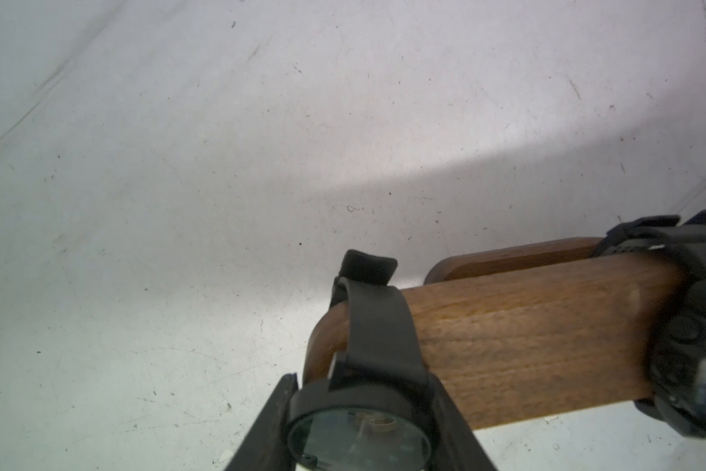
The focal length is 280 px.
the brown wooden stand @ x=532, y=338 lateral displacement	6.4 cm right.
